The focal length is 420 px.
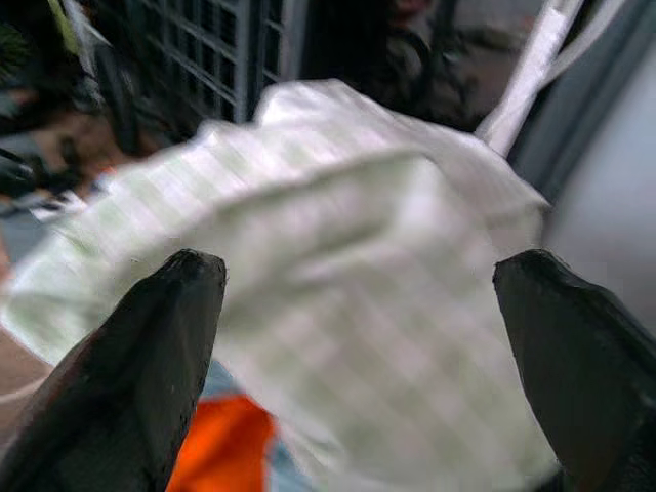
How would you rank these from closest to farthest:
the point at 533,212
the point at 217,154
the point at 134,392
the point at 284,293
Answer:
the point at 134,392
the point at 284,293
the point at 217,154
the point at 533,212

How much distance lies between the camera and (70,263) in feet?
0.765

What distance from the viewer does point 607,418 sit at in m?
0.067

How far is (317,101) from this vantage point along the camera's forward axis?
326mm

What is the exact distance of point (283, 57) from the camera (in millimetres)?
1058

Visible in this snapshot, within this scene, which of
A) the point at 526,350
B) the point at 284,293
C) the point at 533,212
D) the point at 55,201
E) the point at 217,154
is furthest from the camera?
the point at 55,201

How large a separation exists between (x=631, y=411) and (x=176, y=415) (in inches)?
2.95

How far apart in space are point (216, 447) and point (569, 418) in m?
0.182

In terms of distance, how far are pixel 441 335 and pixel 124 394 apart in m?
0.139

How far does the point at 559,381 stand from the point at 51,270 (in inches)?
10.17

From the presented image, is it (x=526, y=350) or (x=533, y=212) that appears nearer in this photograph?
(x=526, y=350)

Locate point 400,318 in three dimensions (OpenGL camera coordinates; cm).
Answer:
(3.0, -3.2, -17.4)

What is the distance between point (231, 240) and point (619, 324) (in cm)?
14.5

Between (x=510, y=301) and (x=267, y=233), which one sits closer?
(x=510, y=301)

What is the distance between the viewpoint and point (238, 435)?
8.32 inches

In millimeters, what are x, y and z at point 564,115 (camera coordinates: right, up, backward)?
(351, 186, -614)

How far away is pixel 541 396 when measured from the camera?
85 millimetres

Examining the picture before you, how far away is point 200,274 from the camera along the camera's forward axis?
8.9 cm

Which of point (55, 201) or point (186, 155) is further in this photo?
point (55, 201)

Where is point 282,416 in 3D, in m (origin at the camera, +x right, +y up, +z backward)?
(-0.018, -0.069, -0.161)

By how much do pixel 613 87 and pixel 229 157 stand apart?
0.593 m

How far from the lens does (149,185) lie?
8.81 inches

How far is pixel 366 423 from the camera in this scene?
0.518 feet
